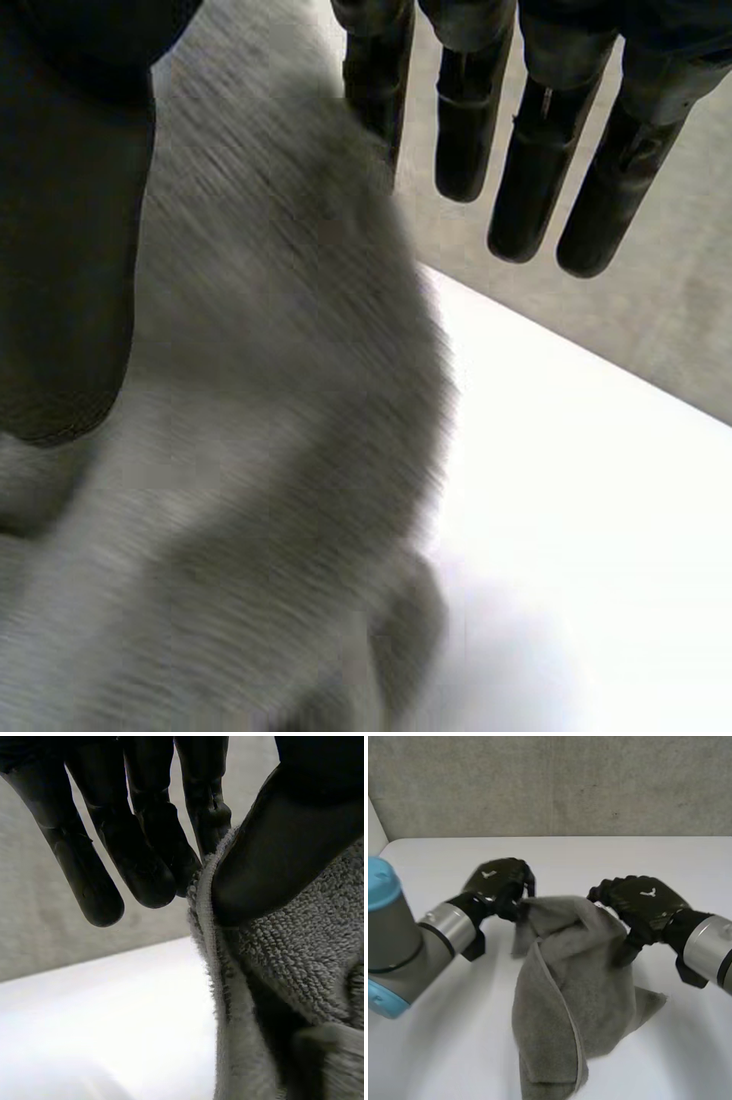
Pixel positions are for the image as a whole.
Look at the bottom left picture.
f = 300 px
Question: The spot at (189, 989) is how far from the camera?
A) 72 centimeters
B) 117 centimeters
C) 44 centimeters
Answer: C

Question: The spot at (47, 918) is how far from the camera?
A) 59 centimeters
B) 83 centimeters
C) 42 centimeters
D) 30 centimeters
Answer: A

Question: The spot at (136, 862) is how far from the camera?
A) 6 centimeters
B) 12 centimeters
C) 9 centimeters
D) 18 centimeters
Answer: B

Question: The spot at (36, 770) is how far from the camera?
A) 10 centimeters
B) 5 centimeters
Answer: A

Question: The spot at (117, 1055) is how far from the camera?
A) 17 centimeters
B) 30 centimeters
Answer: B

